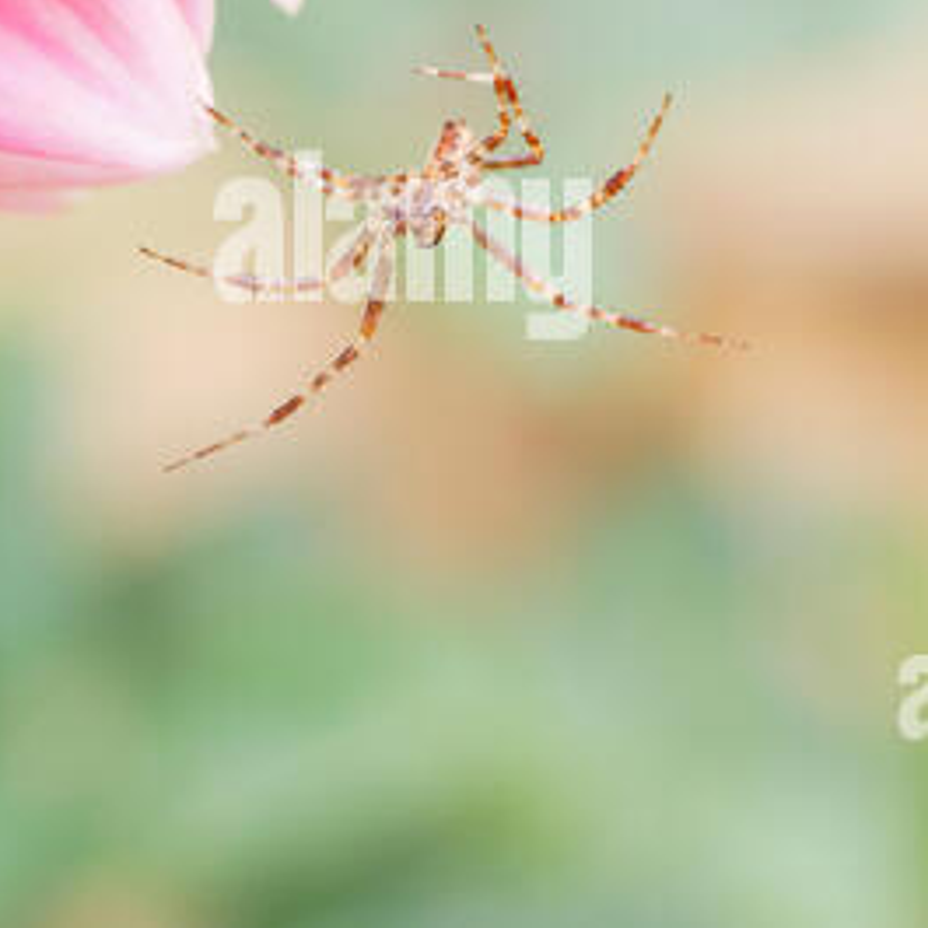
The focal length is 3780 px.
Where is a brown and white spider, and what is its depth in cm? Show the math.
Location: (428, 229)
Endpoints: (169, 467), (667, 110)
Span in the image = sqrt((667 - 169)^2 + (467 - 110)^2) = 613 px
Physical span ≈ 3.7 cm
Depth = focal length * physical span / span in the image = 3780 * 3.7 / 613 = 22.8 cm
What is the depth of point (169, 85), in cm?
16.8
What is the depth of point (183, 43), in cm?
16.8
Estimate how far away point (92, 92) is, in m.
0.166
